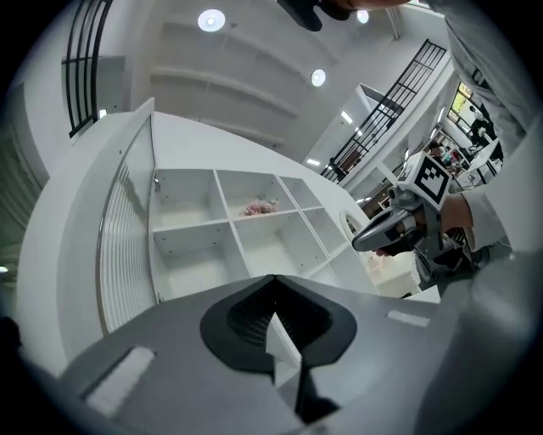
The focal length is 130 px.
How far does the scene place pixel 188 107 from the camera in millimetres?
2613

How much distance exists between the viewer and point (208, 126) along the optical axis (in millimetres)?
1369

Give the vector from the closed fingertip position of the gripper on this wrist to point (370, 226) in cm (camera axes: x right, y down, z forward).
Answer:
(17.1, -3.4, 9.3)

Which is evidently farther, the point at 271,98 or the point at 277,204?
the point at 271,98

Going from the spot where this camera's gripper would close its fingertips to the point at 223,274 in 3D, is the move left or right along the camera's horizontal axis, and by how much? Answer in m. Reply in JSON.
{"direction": "left", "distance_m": 0.234}

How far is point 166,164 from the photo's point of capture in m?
0.724

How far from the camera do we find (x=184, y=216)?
60.4cm

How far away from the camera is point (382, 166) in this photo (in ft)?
9.206

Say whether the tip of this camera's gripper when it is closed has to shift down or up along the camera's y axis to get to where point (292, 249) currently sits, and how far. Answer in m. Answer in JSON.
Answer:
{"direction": "down", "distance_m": 0.154}

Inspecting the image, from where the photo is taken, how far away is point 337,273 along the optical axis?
85.0 cm

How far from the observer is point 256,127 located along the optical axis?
4033 mm

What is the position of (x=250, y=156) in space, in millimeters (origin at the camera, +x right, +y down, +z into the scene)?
(-246, -650, 1324)

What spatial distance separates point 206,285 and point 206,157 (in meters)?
0.982

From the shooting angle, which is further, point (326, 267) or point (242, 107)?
point (242, 107)

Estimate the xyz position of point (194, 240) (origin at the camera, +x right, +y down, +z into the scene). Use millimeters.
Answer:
(-307, 98, 452)

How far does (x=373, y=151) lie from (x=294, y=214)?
3905 millimetres

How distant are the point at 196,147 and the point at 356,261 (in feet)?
5.192

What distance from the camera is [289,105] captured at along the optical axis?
3715mm

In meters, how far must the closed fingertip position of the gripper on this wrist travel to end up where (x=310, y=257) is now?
0.625

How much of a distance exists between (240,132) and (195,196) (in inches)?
172.35

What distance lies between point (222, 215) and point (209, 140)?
112.3cm

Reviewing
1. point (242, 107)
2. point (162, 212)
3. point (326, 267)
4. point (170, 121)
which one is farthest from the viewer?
point (242, 107)

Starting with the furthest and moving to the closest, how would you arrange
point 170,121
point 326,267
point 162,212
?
point 170,121
point 326,267
point 162,212

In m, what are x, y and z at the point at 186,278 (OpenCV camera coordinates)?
(-0.365, 0.263, 0.447)

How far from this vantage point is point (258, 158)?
1.382 metres

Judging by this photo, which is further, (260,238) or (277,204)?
(260,238)

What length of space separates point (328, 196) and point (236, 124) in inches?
157.39
